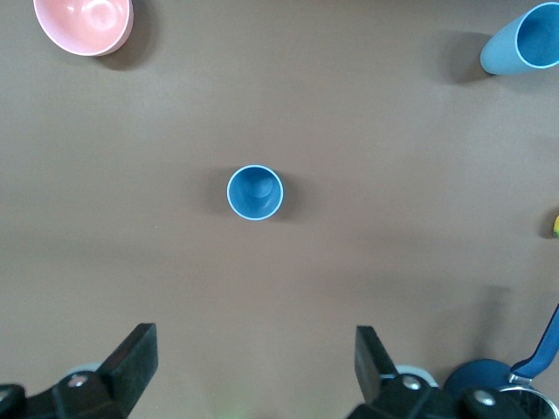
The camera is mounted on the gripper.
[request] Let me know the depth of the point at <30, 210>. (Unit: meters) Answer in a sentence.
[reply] The estimated depth of the point at <30, 210> from the camera is 0.596 meters.
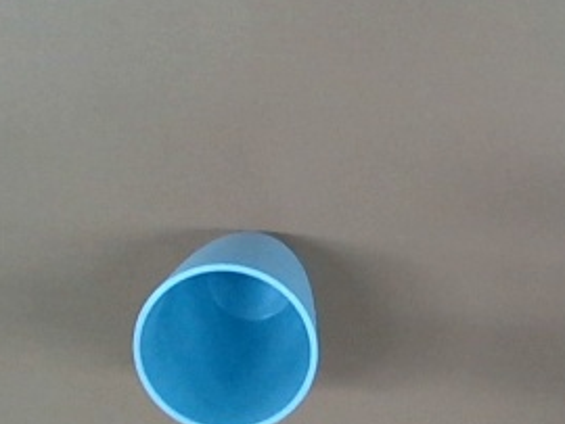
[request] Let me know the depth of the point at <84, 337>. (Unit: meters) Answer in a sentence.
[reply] The estimated depth of the point at <84, 337> from the camera is 0.471 meters.
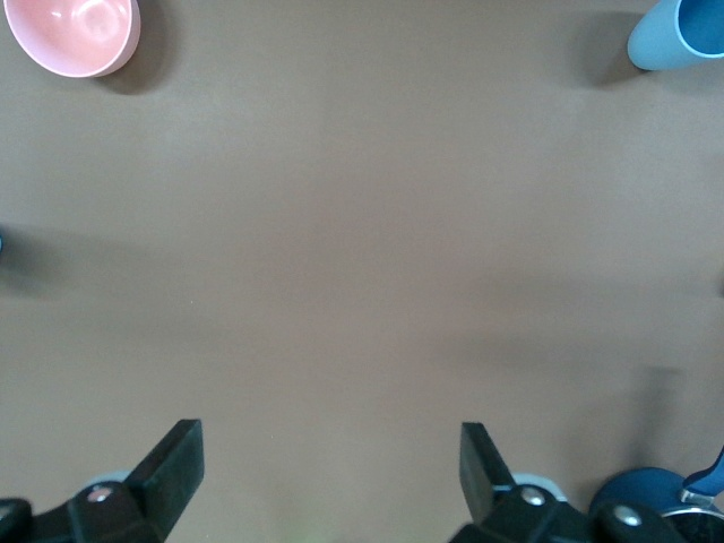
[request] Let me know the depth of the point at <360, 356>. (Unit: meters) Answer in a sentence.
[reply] The estimated depth of the point at <360, 356> from the camera is 0.588 meters.
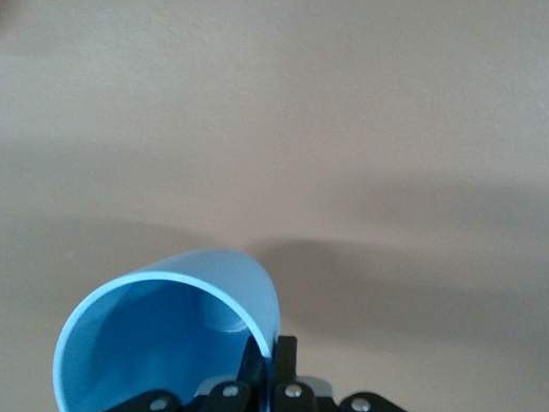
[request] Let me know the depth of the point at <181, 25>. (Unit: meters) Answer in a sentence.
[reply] The estimated depth of the point at <181, 25> from the camera is 0.266 meters.
